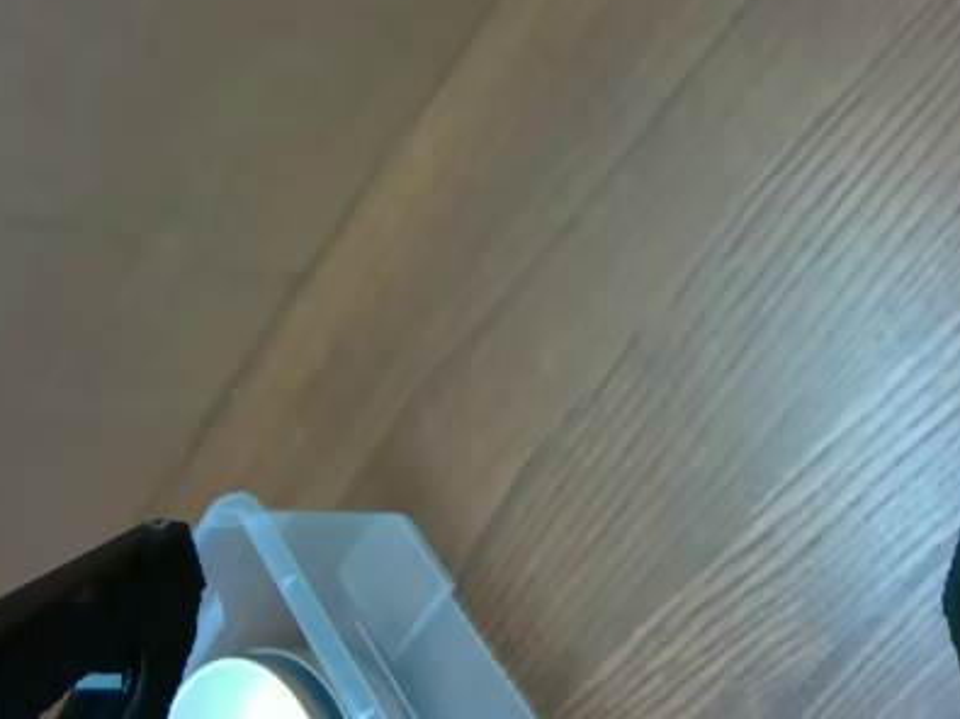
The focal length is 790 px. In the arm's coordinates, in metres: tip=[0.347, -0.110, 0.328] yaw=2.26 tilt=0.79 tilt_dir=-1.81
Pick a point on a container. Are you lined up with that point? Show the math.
Container: at (329, 581)
Spot straight below the gripper: (925, 460)
Offset right in the picture ≈ -0.302 m
Offset up in the picture ≈ -0.074 m
Picture right, in the arm's axes = (cos(yaw), sin(yaw)) = (cos(2.26), sin(2.26)) = (-0.636, 0.772)
Picture up, in the arm's axes = (-sin(yaw), cos(yaw)) = (-0.772, -0.636)
Move = offset right × picture right + offset up × picture up = -0.302 × (-0.636, 0.772) + (-0.074) × (-0.772, -0.636) = (0.249, -0.186) m
Target = tip + move = (0.347, -0.110) + (0.249, -0.186) = (0.596, -0.296) m
Length of the move = √(0.249² + (-0.186)²) = 0.311 m
Lined up (within 0.02 m)? 0.311 ≥ 0.02, so no
